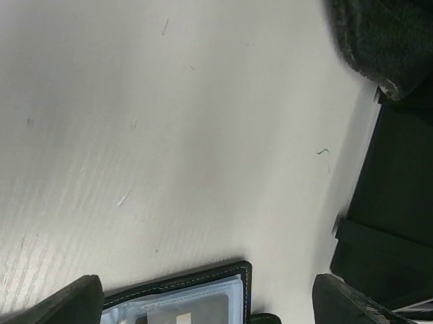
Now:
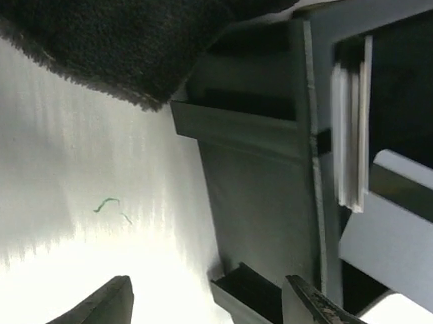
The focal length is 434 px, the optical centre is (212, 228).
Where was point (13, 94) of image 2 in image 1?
[320, 63]
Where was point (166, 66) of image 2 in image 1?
[412, 74]
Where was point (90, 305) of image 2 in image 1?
on the gripper
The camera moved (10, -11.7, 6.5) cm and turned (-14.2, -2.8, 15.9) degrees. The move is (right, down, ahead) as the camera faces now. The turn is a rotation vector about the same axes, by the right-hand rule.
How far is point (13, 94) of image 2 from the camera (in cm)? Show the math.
In image 1: (320, 63)
Lens distortion: small
Corrected for the turn = (320, 63) rotated by (14.2, 2.8, -15.9) degrees = (287, -110)
Disparity in x = 287 − 13 = 274 px
Pixels from centre = 287 − 212 = 75 px
Depth = (focal length × move right − pixels from centre × move ahead) ÷ disparity = (434 × 10 − 75 × 6.5) ÷ 274 = (4340 − 487.5) ÷ 274 = 3852.5 ÷ 274 = 14.1 cm
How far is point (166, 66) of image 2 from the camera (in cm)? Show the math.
In image 1: (412, 74)
Lens distortion: small
Corrected for the turn = (412, 74) rotated by (14.2, 2.8, -15.9) degrees = (395, -131)
Disparity in x = 395 − 166 = 229 px
Pixels from centre = 395 − 212 = 183 px
Depth = (focal length × move right − pixels from centre × move ahead) ÷ disparity = (434 × 10 − 183 × 6.5) ÷ 229 = (4340 − 1189.5) ÷ 229 = 3150.5 ÷ 229 = 13.8 cm
